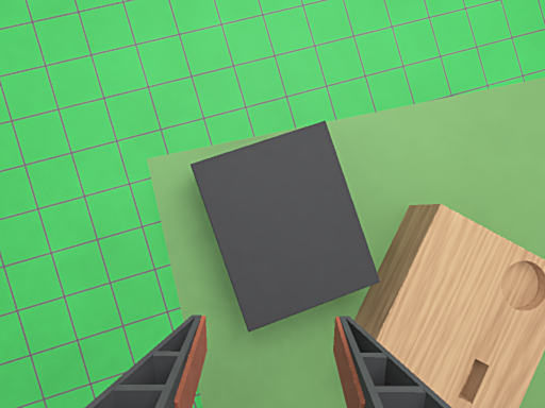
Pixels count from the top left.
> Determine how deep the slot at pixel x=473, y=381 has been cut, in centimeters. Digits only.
1.2
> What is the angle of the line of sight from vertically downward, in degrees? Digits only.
6
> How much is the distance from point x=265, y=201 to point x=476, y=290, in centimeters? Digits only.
15.1
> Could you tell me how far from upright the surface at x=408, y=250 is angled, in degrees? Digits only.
0
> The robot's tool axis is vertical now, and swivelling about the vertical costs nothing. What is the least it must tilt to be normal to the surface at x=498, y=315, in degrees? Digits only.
0
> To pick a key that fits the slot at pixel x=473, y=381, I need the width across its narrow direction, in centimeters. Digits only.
1.1
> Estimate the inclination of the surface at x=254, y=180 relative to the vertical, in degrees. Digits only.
90
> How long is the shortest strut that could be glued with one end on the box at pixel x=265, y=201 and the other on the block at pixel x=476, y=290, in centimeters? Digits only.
1.4
